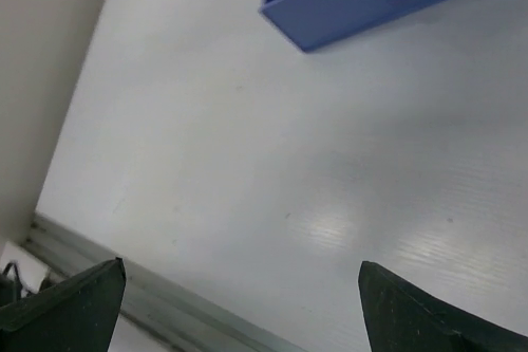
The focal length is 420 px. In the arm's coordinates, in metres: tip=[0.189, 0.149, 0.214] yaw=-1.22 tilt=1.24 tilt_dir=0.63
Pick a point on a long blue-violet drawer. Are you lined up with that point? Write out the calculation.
Long blue-violet drawer: at (320, 6)
Going straight down, the gripper lands at: (427, 303)
Error right in the image ≈ -0.048 m
Error up in the image ≈ 0.255 m
Image right, in the arm's axes = (cos(yaw), sin(yaw)) = (cos(-1.22), sin(-1.22)) = (0.344, -0.939)
Image up, in the arm's axes = (-sin(yaw), cos(yaw)) = (0.939, 0.344)
Move = error right × image right + error up × image up = -0.048 × (0.344, -0.939) + 0.255 × (0.939, 0.344) = (0.223, 0.133) m
Goal = tip + move = (0.189, 0.149) + (0.223, 0.133) = (0.412, 0.282) m
Distance to move = √(0.223² + 0.133²) = 0.260 m
Lined up (within 0.02 m)? 0.260 ≥ 0.02, so no
